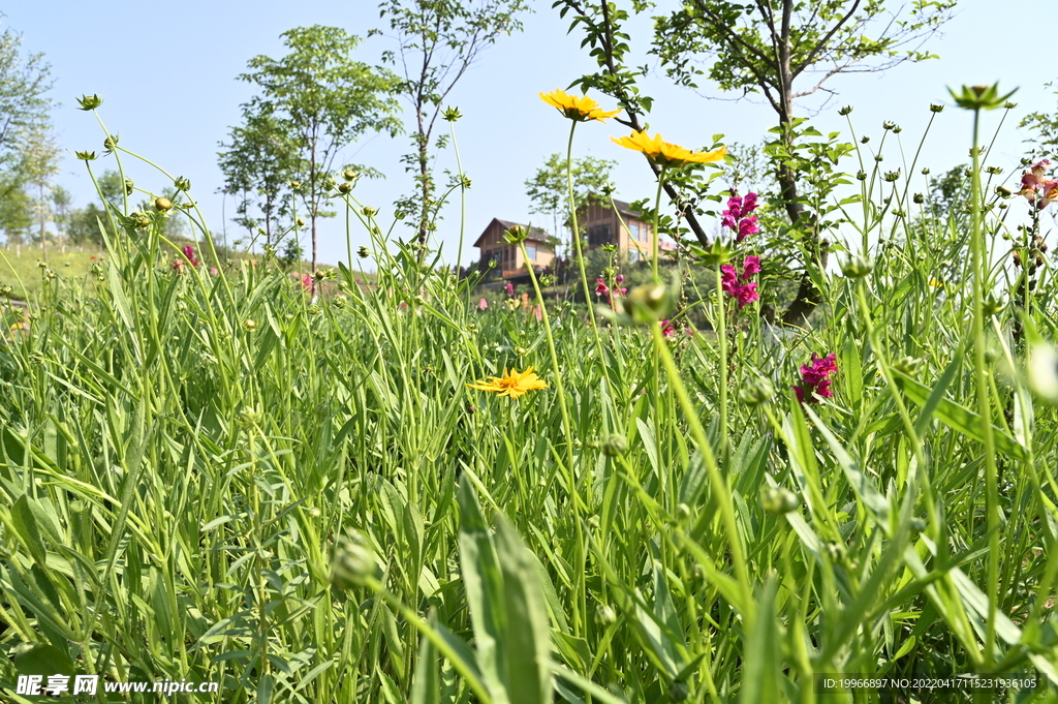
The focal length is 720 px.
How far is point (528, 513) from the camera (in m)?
0.544
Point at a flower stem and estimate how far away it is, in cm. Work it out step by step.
Location: (983, 385)
Edge pixels: (974, 114), (992, 660)
Apparent size = √((992 − 974)² + (660 − 114)²) = 546 px
Actual size ≈ 35.0 cm
Depth = focal length × actual size ÷ apparent size = 720 × 35.0 ÷ 546 = 46.2 cm
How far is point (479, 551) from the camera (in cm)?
45.8
